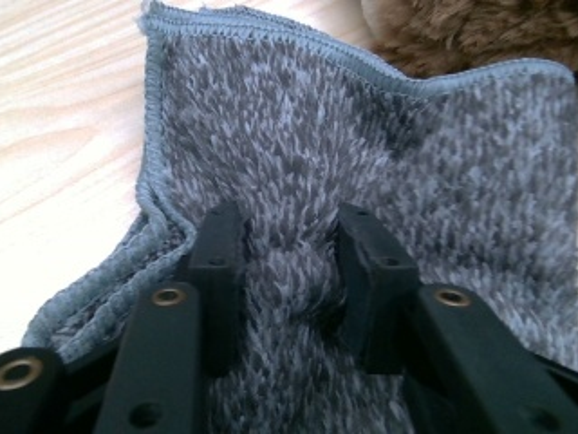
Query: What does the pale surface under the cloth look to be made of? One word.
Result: Wood
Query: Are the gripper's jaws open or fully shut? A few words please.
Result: Open, with a gap between
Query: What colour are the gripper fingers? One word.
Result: Black
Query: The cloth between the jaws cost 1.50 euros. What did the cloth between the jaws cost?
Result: 1.50 euros
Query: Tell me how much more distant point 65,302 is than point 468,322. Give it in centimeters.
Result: My estimate is 2.2 cm.
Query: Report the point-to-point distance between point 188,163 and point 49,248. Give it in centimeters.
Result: approx 5.1 cm
